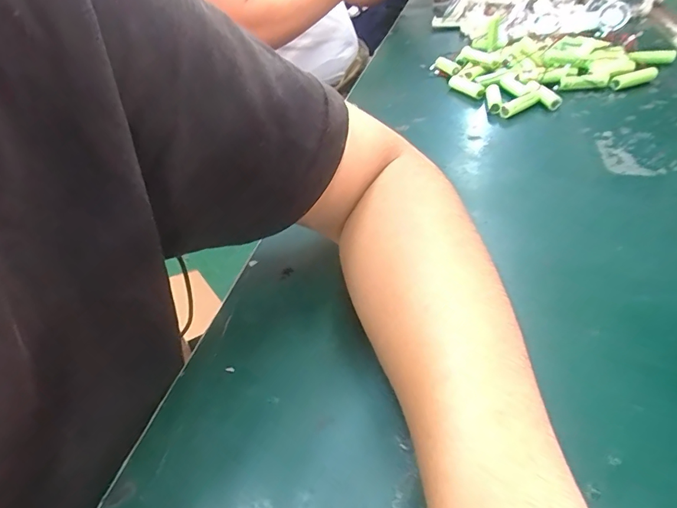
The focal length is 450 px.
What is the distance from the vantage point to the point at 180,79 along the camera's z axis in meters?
0.205

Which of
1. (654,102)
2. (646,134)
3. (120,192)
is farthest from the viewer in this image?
(654,102)

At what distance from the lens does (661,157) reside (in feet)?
1.376

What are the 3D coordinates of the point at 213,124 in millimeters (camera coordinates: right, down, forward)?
(-63, -65, 222)

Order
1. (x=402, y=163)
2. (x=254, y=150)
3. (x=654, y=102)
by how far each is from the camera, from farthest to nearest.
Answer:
1. (x=654, y=102)
2. (x=402, y=163)
3. (x=254, y=150)

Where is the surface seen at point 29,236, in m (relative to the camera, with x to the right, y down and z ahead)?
(-0.135, -0.008, 0.189)

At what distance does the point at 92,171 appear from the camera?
0.192 meters

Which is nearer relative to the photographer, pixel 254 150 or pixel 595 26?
pixel 254 150

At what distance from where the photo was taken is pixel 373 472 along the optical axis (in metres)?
0.221

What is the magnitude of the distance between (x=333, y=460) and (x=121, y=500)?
108 millimetres

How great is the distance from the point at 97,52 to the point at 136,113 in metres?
0.029

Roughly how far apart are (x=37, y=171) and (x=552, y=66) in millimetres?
563

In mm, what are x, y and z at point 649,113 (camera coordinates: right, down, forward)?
(318, -145, 489)

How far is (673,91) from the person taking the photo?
53.7cm

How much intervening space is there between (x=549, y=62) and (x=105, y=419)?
1.909 feet

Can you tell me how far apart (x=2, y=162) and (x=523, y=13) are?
2.414 ft

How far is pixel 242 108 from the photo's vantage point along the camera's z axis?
22.7cm

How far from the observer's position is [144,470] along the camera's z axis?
0.230 metres

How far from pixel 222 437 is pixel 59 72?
0.632ft

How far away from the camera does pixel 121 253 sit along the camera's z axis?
219mm

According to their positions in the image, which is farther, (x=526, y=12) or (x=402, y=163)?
(x=526, y=12)

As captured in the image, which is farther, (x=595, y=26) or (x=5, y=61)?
(x=595, y=26)

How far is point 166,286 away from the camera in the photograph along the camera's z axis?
0.811 ft
